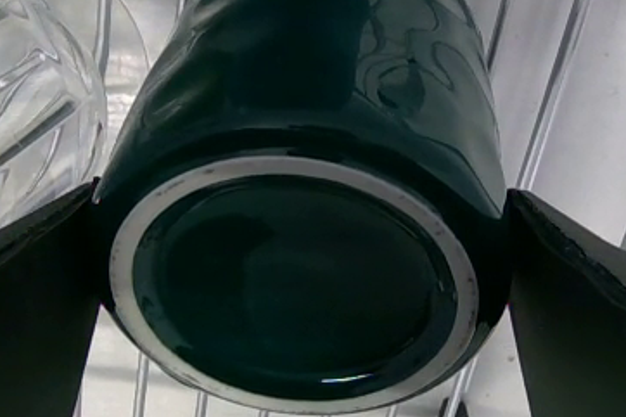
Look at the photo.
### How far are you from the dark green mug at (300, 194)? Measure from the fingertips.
0.041 metres

